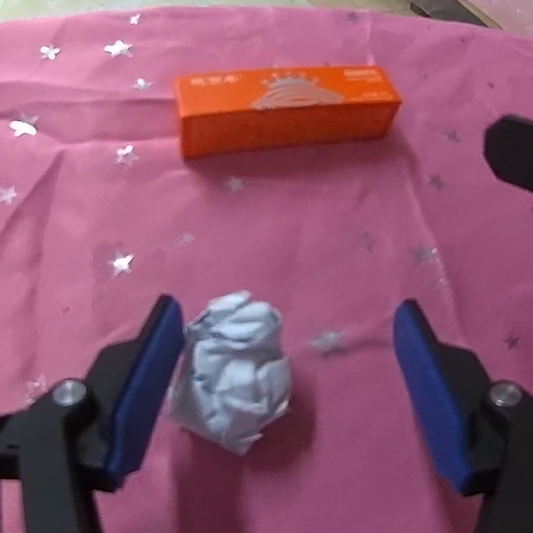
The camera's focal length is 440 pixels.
**How wide should I open the fingers to get around the orange box? No need to be exact.**
around 3 centimetres

**Estimate depth: the orange box. No need to be exact.**
around 16 centimetres

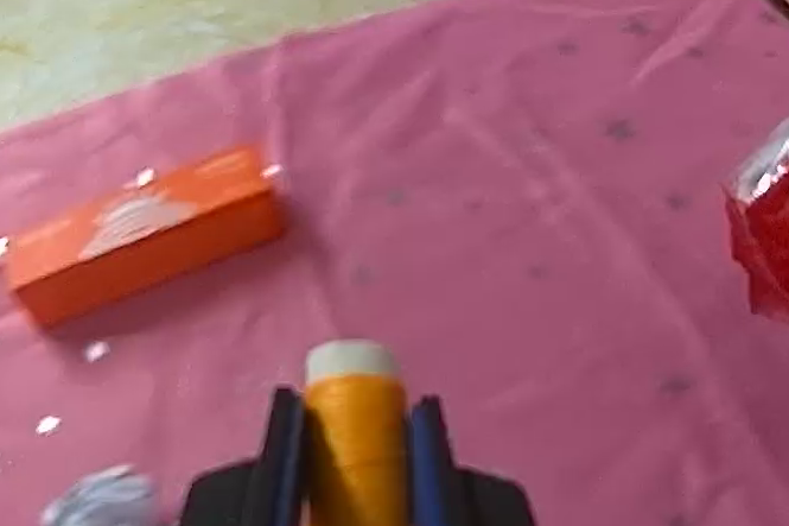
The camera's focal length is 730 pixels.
**Estimate depth: the orange box. No need to be exact.**
around 22 centimetres

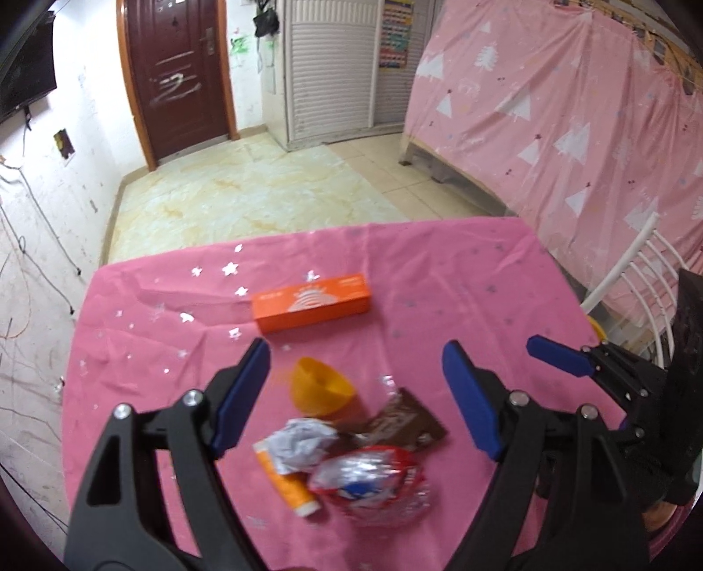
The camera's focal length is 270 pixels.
**Estimate depth: the yellow plastic cup located at (x=320, y=391). No need to be exact.**
around 15 centimetres

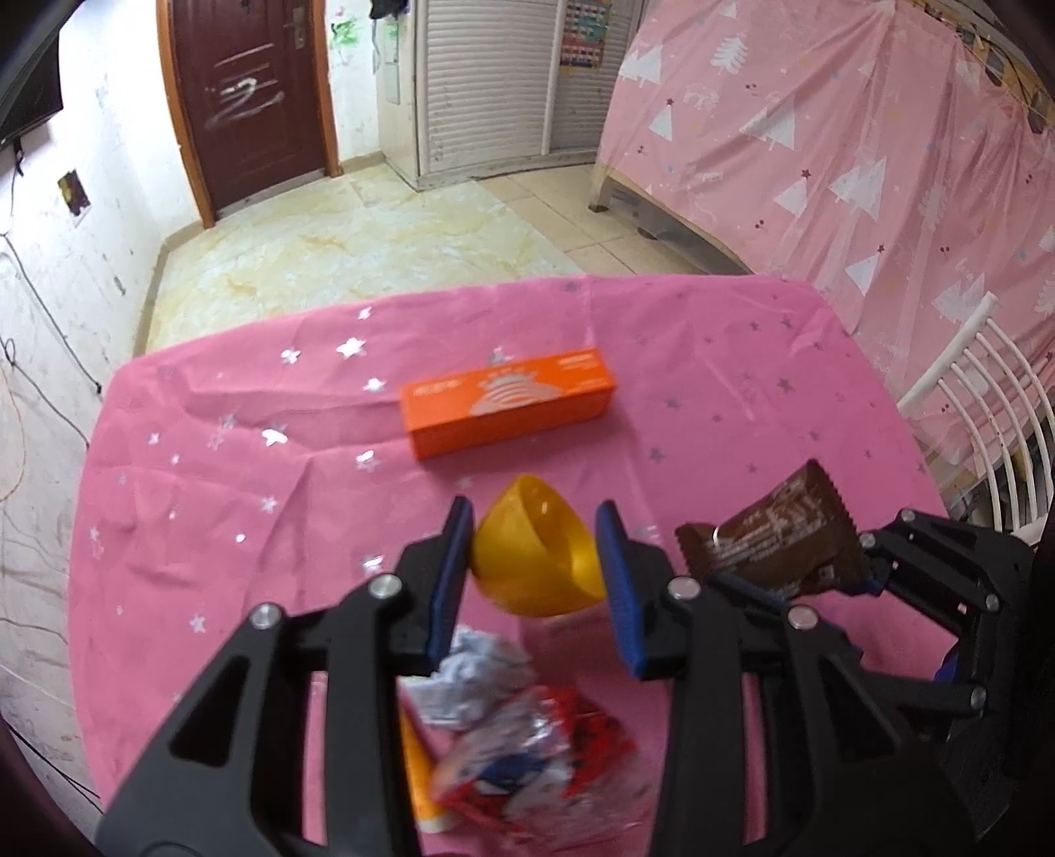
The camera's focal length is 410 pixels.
**Estimate depth: the orange box. No need to be exact.**
around 16 centimetres

